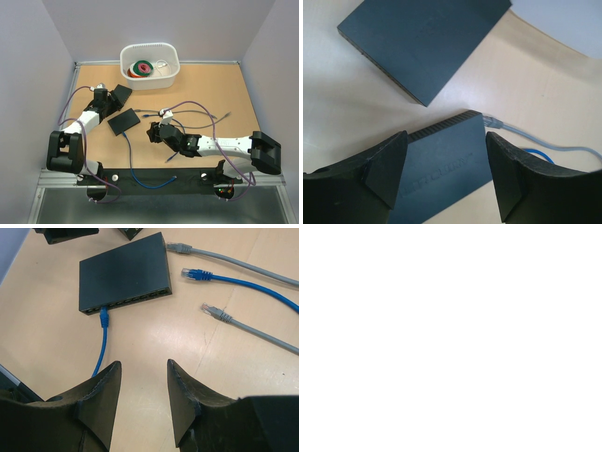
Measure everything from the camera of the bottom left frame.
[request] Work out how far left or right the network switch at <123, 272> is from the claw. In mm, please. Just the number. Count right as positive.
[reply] -37
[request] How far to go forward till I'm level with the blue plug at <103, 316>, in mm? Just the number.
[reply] 145
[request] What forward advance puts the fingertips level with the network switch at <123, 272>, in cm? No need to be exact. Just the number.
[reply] 20
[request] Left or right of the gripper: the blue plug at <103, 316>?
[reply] left
